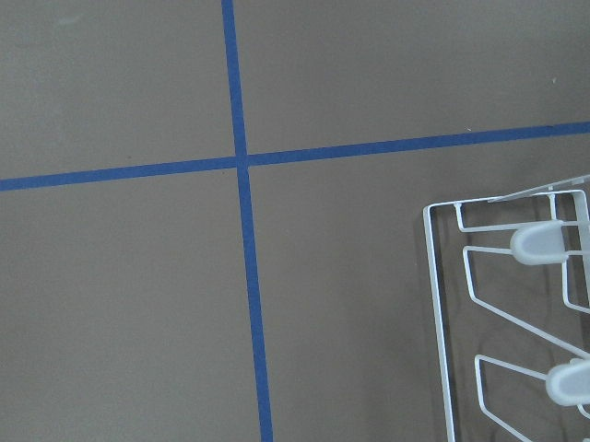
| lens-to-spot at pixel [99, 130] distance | 374 millimeters |
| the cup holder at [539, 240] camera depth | 205 millimeters |
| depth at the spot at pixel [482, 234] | 361 millimeters |
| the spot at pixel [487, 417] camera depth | 352 millimeters |
